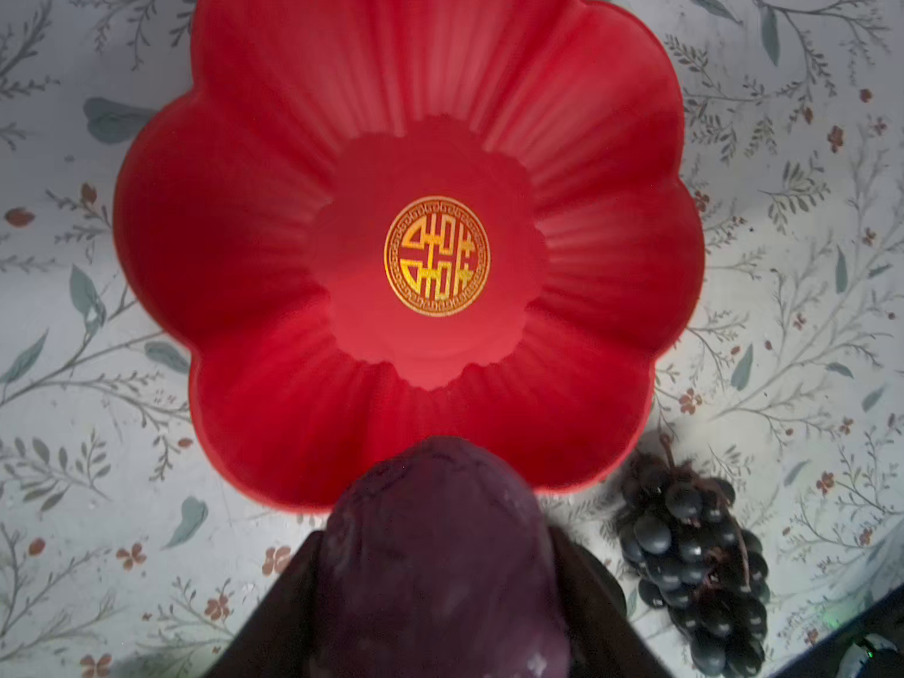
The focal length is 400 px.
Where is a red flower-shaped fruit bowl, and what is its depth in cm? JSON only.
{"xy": [410, 231], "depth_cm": 21.1}
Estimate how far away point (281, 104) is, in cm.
17.0
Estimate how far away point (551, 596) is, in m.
0.074
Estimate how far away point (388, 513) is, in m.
0.077
